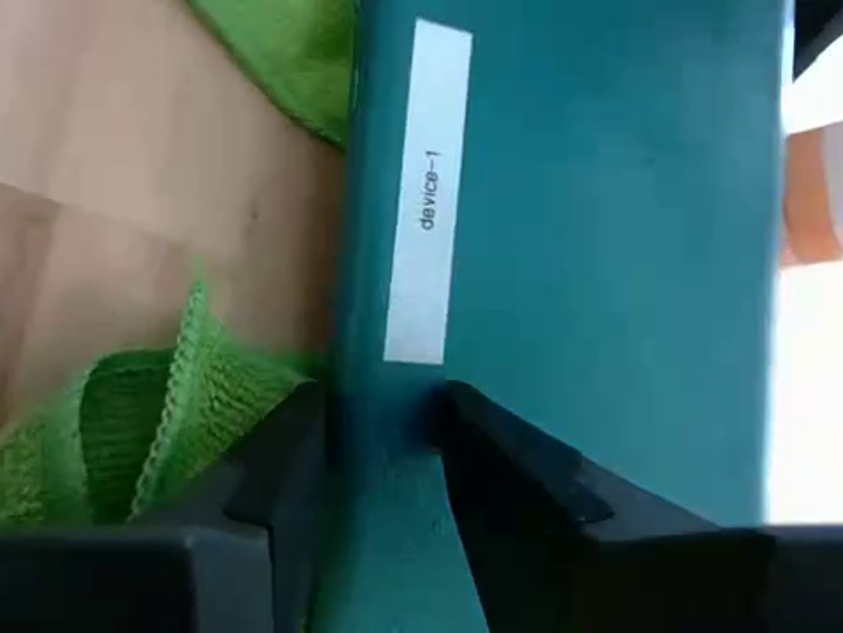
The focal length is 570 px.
The correct sideways move for the gripper to avoid the green fabric @ (285, 36) is to the right.
If the robot picked up the green fabric @ (285, 36), it would carry it to the green cloth @ (102, 454) by moving it to the left in the frame.
The green fabric @ (285, 36) is the target; the vertical direction the green cloth @ (102, 454) needs to travel in the image is up.
